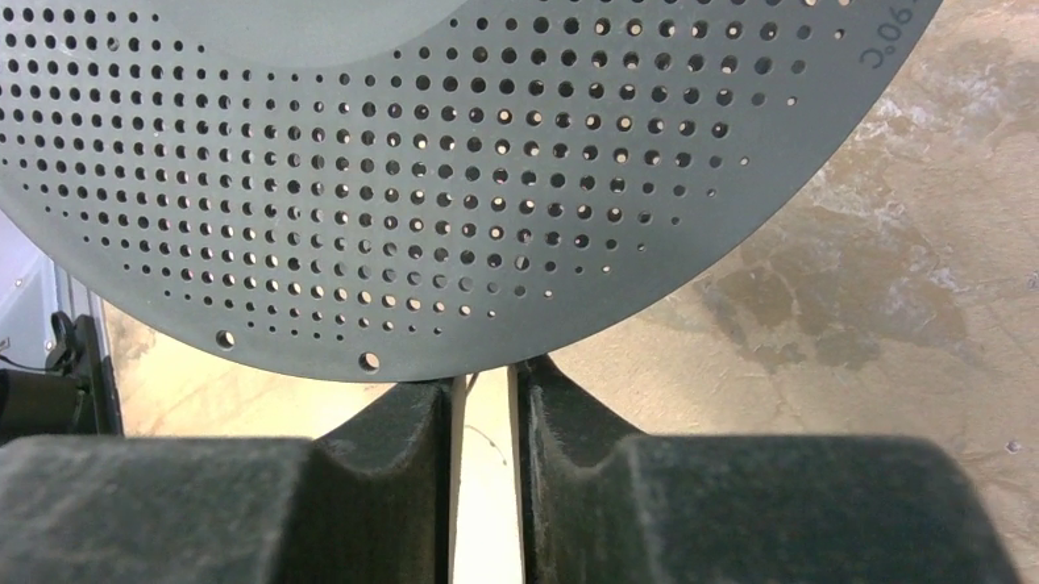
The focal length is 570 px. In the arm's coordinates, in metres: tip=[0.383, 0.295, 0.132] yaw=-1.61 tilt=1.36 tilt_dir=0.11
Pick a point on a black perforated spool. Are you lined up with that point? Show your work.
Black perforated spool: pixel (381, 163)
Where the gripper would land if lowered straight down: (485, 335)
Offset right in the picture ≈ 0.022 m (measured parallel to the ground, though from here the point appears left of the landing spot)
Offset up in the picture ≈ 0.008 m
Picture right, in the arm's axes = (cos(yaw), sin(yaw)) = (cos(-1.61), sin(-1.61)) = (-0.039, -0.999)
Picture up, in the arm's axes = (-sin(yaw), cos(yaw)) = (0.999, -0.039)
Move = offset right · picture right + offset up · picture up = 0.022 · (-0.039, -0.999) + 0.008 · (0.999, -0.039) = (0.007, -0.022) m
Target = tip + move = (0.383, 0.295) + (0.007, -0.022) = (0.390, 0.273) m
Distance to move = √(0.007² + (-0.022)²) = 0.023 m
Lined up (within 0.02 m)? 0.023 ≥ 0.02, so no
